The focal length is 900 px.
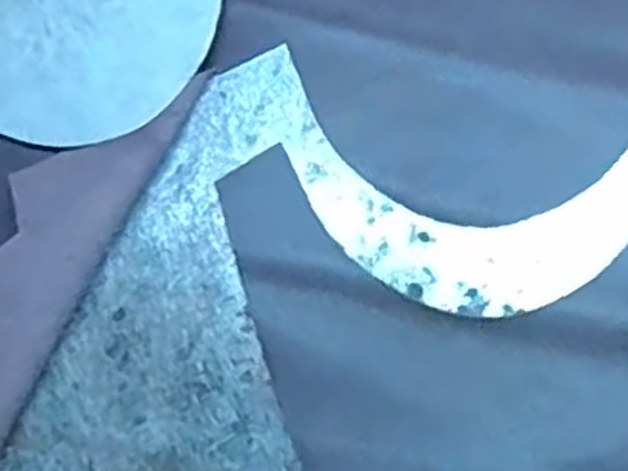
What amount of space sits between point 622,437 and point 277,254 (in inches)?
9.30

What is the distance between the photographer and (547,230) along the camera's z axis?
59.1 centimetres

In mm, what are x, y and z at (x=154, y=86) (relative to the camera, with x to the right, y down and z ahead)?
(-106, -100, 602)

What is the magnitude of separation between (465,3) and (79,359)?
1.153ft

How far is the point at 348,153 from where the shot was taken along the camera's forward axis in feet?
1.991

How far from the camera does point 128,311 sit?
590 millimetres

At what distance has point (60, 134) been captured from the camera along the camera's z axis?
0.612 meters

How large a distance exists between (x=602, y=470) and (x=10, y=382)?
1.165 feet

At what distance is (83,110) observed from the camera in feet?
2.005

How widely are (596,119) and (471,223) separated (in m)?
0.113

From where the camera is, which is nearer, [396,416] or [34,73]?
[396,416]

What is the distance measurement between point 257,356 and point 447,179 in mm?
170

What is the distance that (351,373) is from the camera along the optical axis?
57.2cm

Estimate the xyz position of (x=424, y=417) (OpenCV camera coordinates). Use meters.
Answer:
(0.068, 0.109, 0.559)

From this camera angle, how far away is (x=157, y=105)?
59.7cm

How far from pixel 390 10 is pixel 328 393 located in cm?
26.5

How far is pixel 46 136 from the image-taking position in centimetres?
61.3

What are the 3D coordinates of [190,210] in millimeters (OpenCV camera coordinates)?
(-81, -18, 600)

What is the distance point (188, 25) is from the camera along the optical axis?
614 mm
